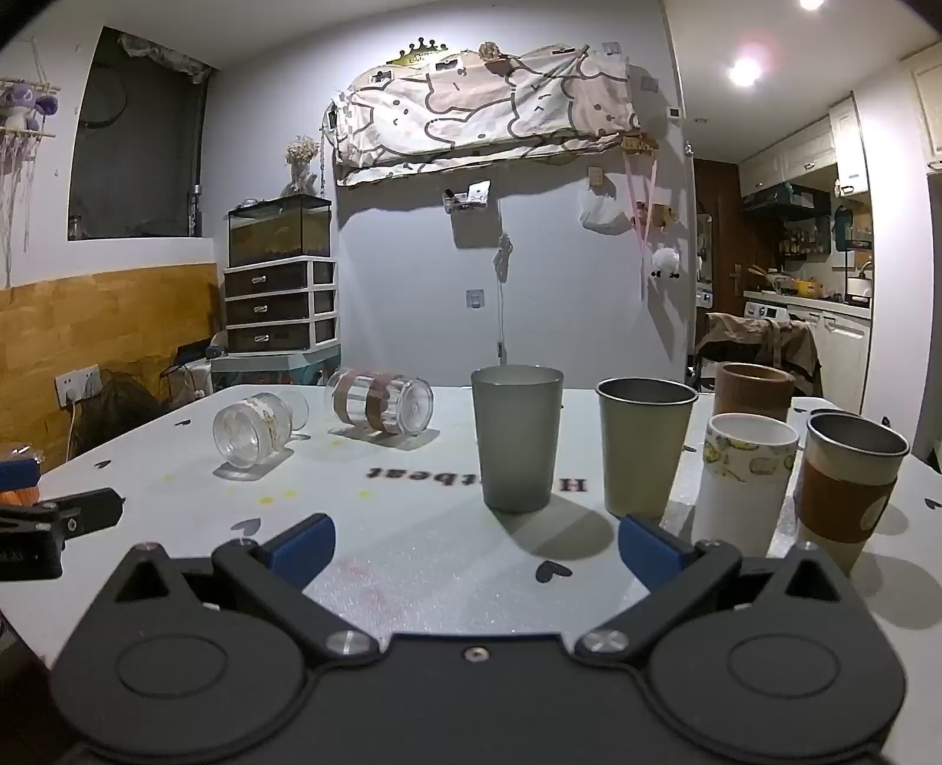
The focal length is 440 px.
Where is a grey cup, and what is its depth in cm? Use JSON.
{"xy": [518, 402], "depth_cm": 33.1}
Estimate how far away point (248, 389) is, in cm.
82.3
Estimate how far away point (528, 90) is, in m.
1.09
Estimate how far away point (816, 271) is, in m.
2.39
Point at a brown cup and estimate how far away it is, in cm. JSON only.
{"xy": [750, 389], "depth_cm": 30.3}
